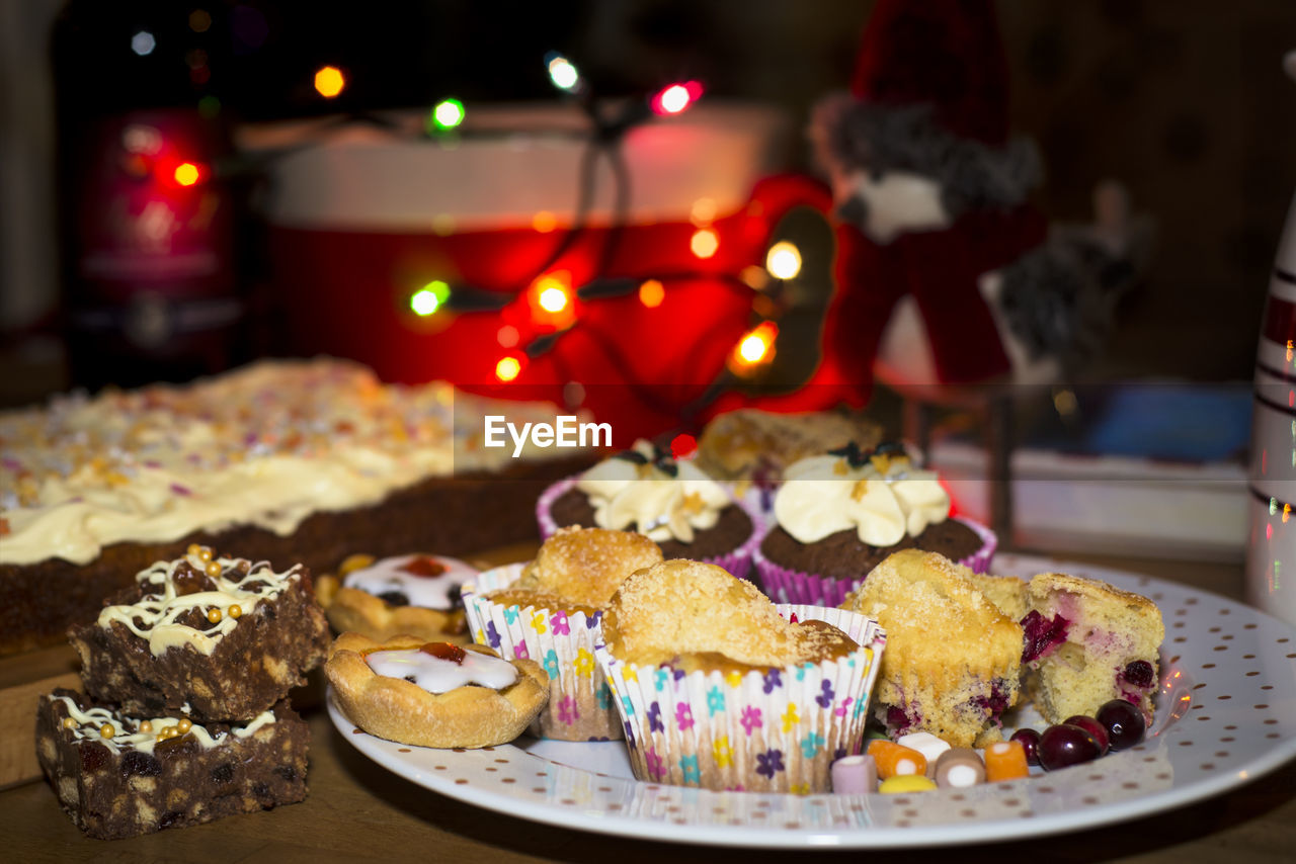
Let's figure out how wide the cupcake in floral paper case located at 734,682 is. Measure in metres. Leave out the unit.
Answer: 0.07
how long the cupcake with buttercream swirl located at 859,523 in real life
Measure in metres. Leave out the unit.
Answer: 0.07
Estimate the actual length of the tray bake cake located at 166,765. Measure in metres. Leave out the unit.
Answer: 0.07
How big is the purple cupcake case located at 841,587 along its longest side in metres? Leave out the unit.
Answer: 0.07
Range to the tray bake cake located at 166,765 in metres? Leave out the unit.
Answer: 0.48
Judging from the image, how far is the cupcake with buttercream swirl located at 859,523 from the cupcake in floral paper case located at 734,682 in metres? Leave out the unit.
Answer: 0.11
